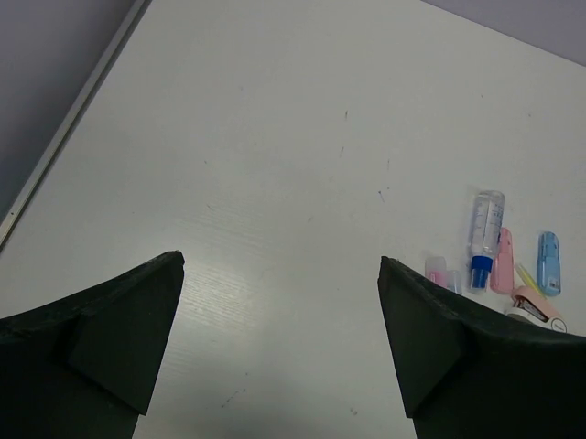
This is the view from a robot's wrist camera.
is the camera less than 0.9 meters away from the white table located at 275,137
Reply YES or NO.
YES
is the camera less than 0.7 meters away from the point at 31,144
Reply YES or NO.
YES
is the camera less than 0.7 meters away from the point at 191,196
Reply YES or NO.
YES
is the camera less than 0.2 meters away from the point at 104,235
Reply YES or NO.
NO
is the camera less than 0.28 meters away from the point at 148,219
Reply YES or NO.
NO
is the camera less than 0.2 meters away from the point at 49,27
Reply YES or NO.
NO
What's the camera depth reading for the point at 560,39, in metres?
0.582 meters
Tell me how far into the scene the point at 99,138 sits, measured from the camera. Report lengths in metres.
0.407 meters
